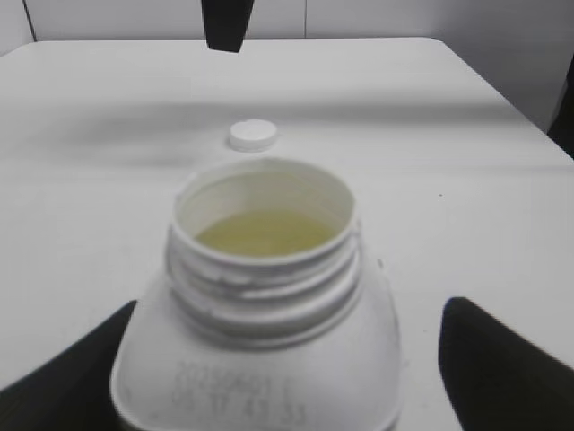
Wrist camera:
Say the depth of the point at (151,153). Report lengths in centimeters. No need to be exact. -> 36 cm.
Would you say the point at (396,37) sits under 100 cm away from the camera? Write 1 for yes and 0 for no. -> 1
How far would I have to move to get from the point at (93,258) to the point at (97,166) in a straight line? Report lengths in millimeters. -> 111 mm.
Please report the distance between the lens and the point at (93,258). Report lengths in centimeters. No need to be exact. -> 25 cm.
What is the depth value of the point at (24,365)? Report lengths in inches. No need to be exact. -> 8 in.
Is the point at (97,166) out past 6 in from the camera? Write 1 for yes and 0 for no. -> 1
